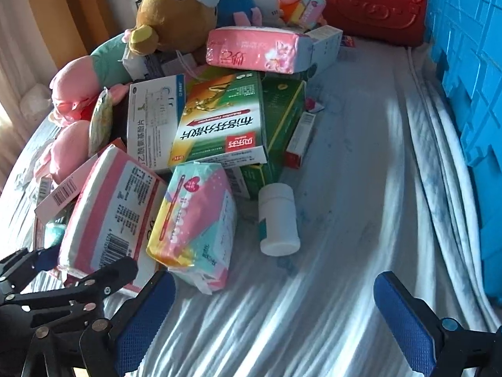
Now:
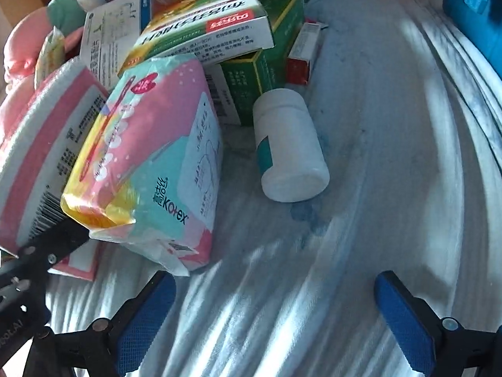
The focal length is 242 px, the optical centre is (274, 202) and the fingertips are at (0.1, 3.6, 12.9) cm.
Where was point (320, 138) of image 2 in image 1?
[300, 217]
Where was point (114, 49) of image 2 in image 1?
[157, 133]
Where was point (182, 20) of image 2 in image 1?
[210, 124]
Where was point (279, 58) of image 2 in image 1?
[279, 150]
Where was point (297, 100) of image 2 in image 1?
[288, 191]
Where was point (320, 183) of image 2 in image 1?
[294, 248]
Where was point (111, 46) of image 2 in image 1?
[154, 130]
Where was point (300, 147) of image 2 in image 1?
[284, 227]
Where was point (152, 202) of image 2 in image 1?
[202, 256]
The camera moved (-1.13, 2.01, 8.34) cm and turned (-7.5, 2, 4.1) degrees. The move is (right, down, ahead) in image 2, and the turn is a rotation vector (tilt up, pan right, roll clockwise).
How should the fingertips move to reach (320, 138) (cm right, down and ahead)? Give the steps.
Match in image 1: (300, 217)
Lens distortion: small
Corrected for the turn = (300, 217) rotated by (7.5, -2, -4.1) degrees = (291, 184)
Shift in y = 184 - 138 = 46 px
Pixels from centre = 184 - 202 = -18 px
Depth = (focal length * move down - pixels from centre * move ahead) / shift = (242 * 2.01 - (-18) * 8.34) / 46 = (486.42 - (-150.12)) / 46 = 636.54 / 46 = 13.8 cm
Right of the camera: about 2.7 cm
Down from the camera: about -3.8 cm
Offset = (right, down, depth) - fingertips = (2.7, -3.8, 13.8) - (0.1, 3.6, 12.9) = (2.6, -7.4, 0.9) cm
Is that point where the fingertips would close? no
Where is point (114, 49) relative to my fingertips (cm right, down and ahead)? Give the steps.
Match in image 1: (157, 133)
Lens distortion: too large to triangulate
Estimated depth: about 13.1 cm
Right of the camera: about -12.7 cm
Down from the camera: about -12.2 cm
Offset = (right, down, depth) - fingertips = (-12.7, -12.2, 13.1) - (0.1, 3.6, 12.9) = (-12.8, -15.8, 0.2) cm
Is that point where the fingertips would close? no
